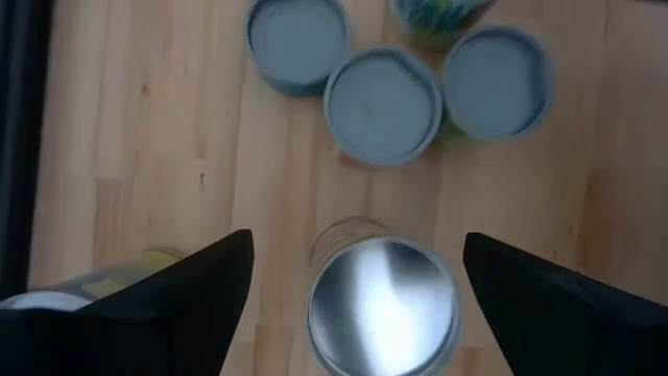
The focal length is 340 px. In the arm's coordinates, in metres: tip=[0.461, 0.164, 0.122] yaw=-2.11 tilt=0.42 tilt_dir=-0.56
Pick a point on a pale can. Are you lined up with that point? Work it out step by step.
Pale can: pixel (383, 304)
Where the gripper would land: (361, 243)
Error right in the picture ≈ 0.009 m
Error up in the picture ≈ -0.024 m
Picture right, in the arm's axes = (cos(yaw), sin(yaw)) = (cos(-2.11), sin(-2.11)) = (-0.513, -0.858)
Picture up, in the arm's axes = (-sin(yaw), cos(yaw)) = (0.858, -0.513)
Move = error right × picture right + error up × picture up = 0.009 × (-0.513, -0.858) + (-0.024) × (0.858, -0.513) = (-0.025, 0.005) m
Goal = tip + move = (0.461, 0.164) + (-0.025, 0.005) = (0.436, 0.169) m
Length of the move = √((-0.025)² + 0.005²) = 0.025 m
Lined up (within 0.02 m)? 0.025 ≥ 0.02, so no
